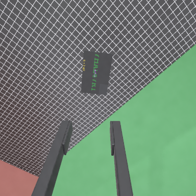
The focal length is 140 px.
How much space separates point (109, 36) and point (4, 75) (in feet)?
0.70

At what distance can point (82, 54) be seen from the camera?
26.6 cm

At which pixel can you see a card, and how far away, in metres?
(96, 72), 0.281 metres

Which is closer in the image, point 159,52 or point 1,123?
point 159,52

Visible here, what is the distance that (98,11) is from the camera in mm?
232

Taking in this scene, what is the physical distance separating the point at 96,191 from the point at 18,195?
1690 millimetres

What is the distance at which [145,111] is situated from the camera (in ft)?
3.96

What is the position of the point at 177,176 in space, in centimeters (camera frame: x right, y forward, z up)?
(93.1, 165.5, -91.1)

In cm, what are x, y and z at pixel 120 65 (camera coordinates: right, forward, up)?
(4.3, 27.5, 6.3)

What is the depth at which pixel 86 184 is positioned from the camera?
170.8 cm

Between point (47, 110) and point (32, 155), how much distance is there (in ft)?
0.54

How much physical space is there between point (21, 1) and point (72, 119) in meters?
0.24

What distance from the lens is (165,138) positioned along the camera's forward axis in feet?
4.47

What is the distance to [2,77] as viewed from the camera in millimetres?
286

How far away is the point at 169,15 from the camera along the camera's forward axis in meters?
0.23

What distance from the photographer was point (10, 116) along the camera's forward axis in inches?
13.08
